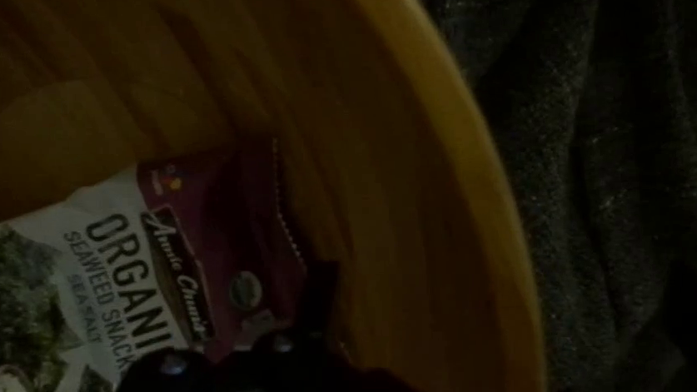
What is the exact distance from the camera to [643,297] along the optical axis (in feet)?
0.95

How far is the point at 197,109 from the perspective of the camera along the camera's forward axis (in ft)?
0.69

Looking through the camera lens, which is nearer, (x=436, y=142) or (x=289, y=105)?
(x=436, y=142)

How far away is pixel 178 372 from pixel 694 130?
0.929ft

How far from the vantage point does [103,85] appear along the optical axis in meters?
0.21

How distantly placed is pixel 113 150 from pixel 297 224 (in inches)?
2.70

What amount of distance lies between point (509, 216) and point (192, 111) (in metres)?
0.14

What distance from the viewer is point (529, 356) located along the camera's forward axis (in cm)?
9.8

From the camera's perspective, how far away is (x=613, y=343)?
277 mm

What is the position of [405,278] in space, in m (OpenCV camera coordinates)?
(0.016, 0.024, 0.175)

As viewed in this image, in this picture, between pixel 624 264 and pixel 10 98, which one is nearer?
pixel 10 98

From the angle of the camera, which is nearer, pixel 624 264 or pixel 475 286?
pixel 475 286

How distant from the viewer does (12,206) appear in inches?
8.65

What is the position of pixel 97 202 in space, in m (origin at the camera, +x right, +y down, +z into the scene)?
(-0.078, 0.002, 0.197)

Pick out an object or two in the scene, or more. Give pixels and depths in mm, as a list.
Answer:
- white-and-maroon plastic-looking snack packet (97, 300): 200 mm

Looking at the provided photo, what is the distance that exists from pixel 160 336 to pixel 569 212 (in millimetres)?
190

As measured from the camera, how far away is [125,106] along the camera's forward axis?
0.21 metres

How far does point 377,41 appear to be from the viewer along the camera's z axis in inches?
3.44
